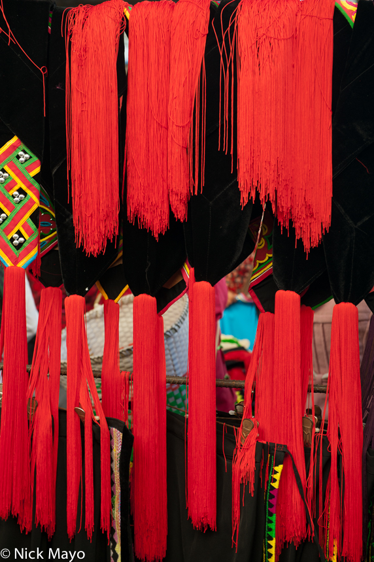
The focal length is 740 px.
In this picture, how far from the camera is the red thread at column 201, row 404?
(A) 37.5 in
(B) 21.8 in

A

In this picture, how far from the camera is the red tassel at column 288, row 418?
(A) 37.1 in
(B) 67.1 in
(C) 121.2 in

A

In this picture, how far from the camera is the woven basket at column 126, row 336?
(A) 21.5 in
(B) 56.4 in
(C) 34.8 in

B

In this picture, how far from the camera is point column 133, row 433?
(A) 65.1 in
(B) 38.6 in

B

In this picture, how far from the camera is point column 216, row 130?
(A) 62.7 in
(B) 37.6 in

B

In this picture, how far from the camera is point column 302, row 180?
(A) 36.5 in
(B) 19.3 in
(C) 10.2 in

A

